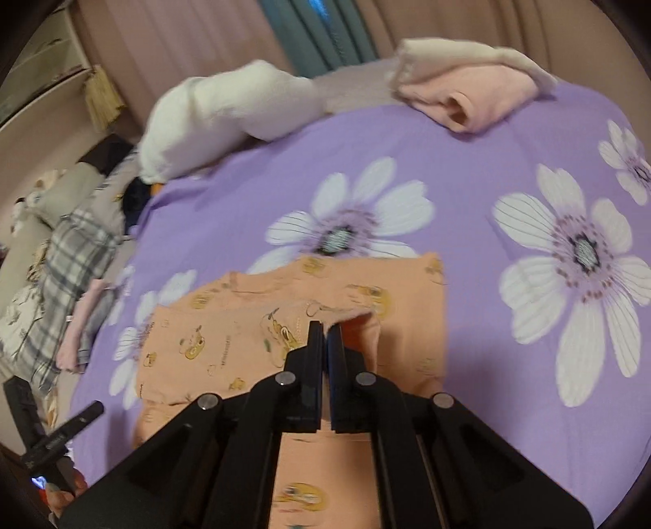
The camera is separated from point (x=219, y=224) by 42.1 centimetres.
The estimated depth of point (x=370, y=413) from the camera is 6.8 centimetres.
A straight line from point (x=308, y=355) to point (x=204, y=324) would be 21.7 centimetres long.
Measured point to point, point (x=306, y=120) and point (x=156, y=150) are 31.8 centimetres apart.
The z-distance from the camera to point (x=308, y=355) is 9.5 centimetres.
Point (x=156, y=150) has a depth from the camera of 38.8 centimetres.
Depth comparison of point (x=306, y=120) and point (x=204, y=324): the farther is point (x=306, y=120).
